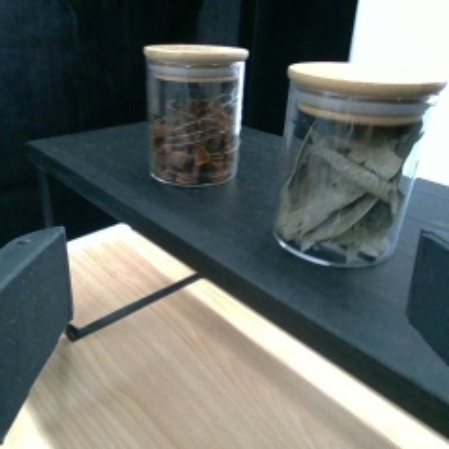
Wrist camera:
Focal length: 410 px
**Which way does the round lid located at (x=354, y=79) slide in the picture if it's pulled toward the jar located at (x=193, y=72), right or left?**
left

**Shifting my gaze from the jar to the round lid in this shot, do my eyes move right or left?**
right

